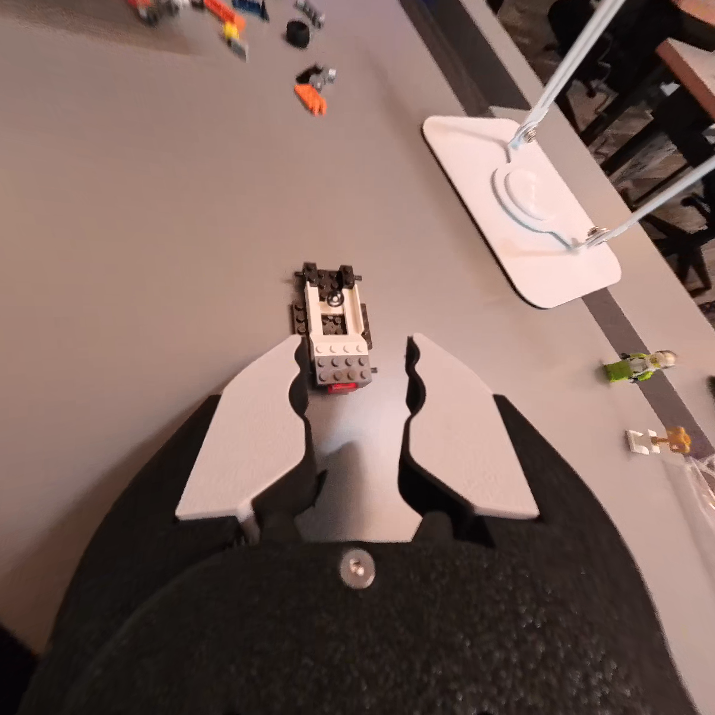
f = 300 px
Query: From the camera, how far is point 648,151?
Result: Somewhere near 1521 mm.
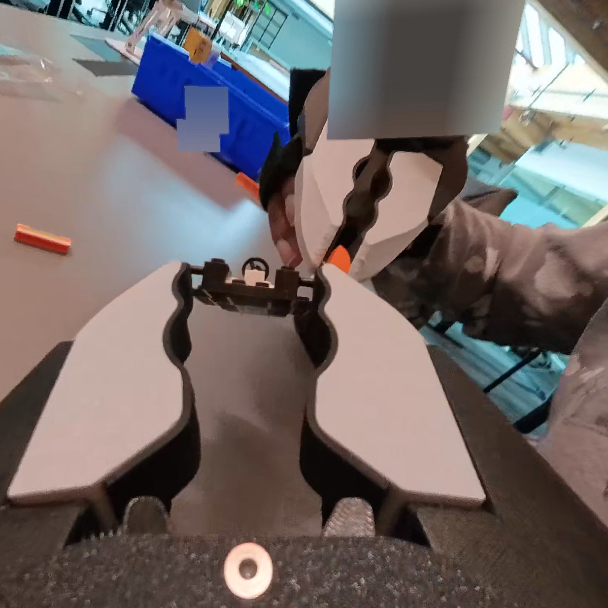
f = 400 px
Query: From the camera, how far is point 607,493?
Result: Somewhere near 267 mm.
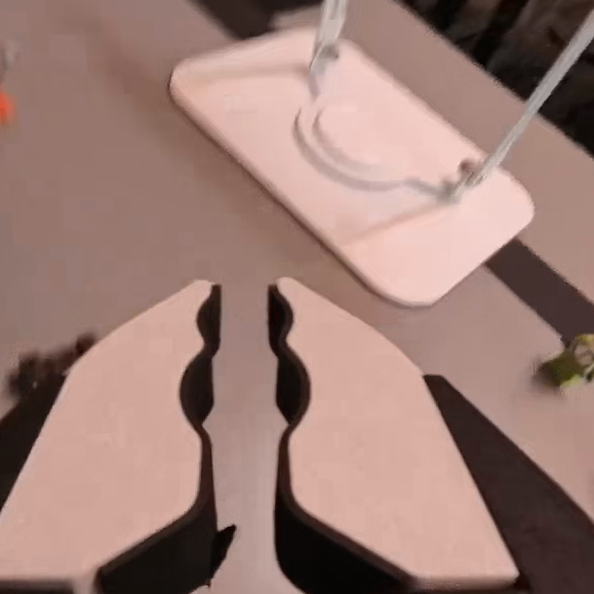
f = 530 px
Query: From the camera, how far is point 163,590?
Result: Somewhere near 68 mm.
